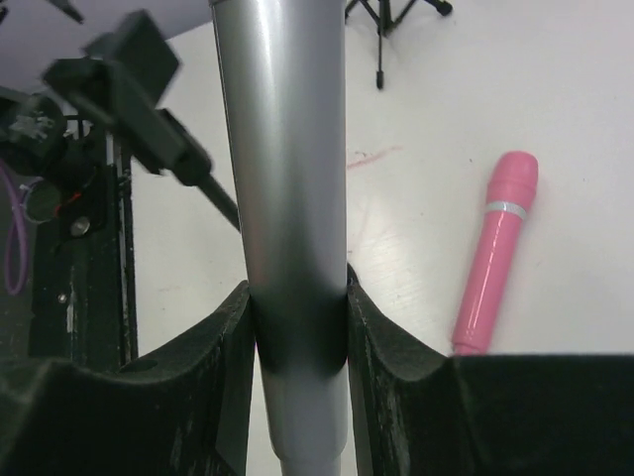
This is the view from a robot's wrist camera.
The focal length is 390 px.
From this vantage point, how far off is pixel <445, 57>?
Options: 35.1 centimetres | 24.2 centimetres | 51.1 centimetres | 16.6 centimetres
51.1 centimetres
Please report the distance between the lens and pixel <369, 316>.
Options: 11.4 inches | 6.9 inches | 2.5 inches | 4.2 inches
4.2 inches
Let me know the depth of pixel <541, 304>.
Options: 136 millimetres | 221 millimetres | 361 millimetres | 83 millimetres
361 millimetres
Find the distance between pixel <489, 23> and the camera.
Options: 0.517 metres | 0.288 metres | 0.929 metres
0.517 metres
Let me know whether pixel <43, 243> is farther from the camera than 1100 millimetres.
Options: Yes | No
No
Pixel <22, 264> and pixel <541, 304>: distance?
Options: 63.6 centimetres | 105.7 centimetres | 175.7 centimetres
63.6 centimetres
